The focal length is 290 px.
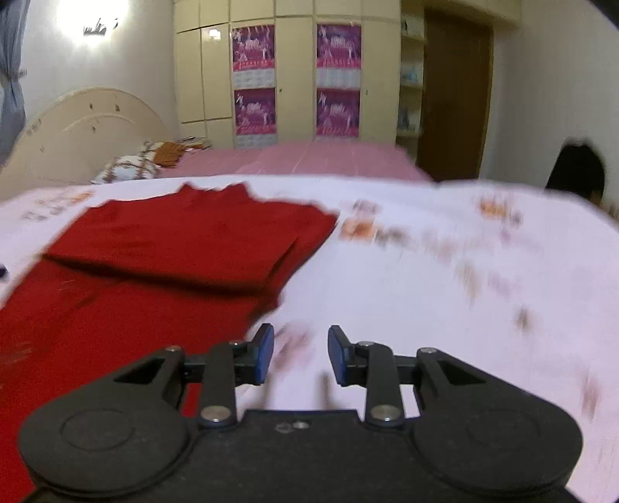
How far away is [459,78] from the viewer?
2262 millimetres

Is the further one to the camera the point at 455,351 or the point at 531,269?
the point at 531,269

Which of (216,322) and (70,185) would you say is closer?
(216,322)

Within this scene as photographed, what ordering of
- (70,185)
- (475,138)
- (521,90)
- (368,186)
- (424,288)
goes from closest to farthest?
(424,288)
(368,186)
(70,185)
(521,90)
(475,138)

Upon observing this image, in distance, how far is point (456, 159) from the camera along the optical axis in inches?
110.33

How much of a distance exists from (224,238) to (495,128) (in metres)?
3.447

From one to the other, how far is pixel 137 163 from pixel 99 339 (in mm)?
1553

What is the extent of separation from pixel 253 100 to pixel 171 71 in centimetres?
87.0

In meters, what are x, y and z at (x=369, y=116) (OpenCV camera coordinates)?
(0.583, -1.332, 2.303)

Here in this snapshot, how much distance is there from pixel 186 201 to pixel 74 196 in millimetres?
383

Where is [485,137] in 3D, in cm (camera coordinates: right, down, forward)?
(208.2, -146.1, 260.3)

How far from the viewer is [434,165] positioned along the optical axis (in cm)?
287.1

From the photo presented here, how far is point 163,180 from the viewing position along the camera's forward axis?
54.0 centimetres

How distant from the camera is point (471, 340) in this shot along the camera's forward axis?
198mm

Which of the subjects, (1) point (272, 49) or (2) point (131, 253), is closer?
(2) point (131, 253)

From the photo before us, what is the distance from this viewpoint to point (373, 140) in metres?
2.430

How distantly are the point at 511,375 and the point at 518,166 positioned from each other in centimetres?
300.3

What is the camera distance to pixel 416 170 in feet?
4.643

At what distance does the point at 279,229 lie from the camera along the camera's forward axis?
1.104 ft

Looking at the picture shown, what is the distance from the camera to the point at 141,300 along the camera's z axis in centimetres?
23.1

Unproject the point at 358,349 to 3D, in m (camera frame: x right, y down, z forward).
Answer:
(0.019, 0.030, 0.099)

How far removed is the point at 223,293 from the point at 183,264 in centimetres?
6.8

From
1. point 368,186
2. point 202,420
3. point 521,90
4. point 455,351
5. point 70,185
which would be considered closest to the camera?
point 202,420
